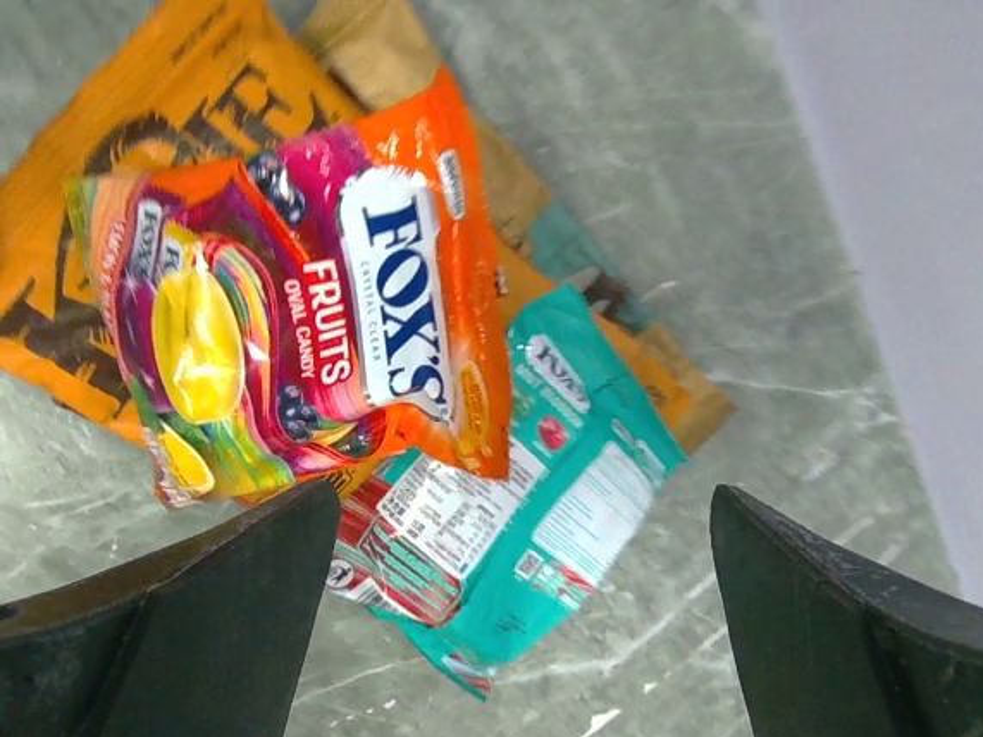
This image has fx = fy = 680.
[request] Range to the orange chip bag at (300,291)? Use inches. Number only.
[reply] 9.1
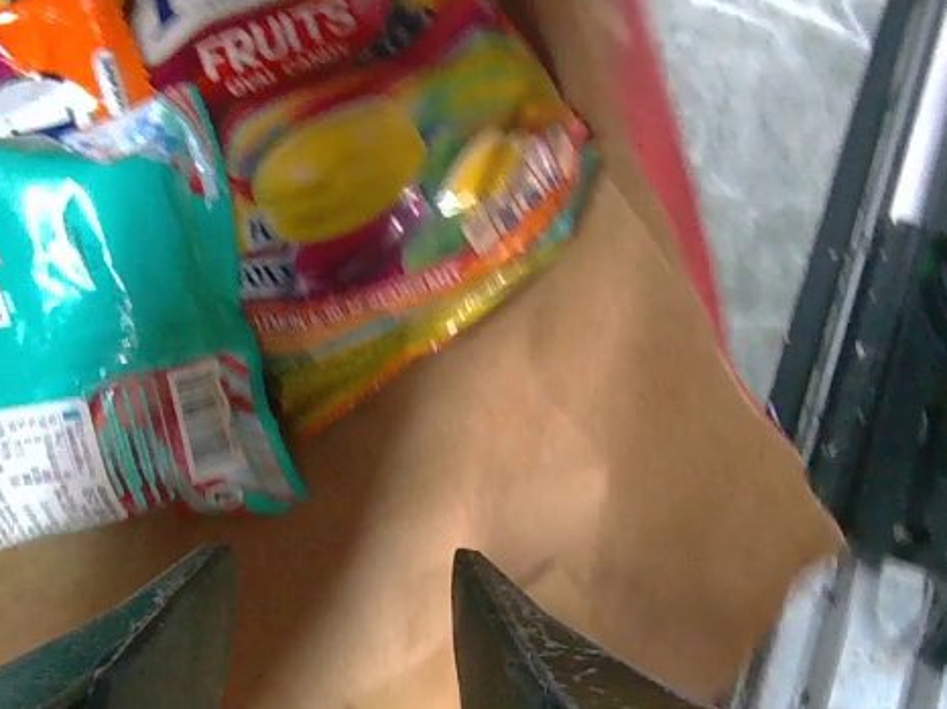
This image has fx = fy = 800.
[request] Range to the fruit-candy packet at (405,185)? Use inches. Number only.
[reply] 8.5
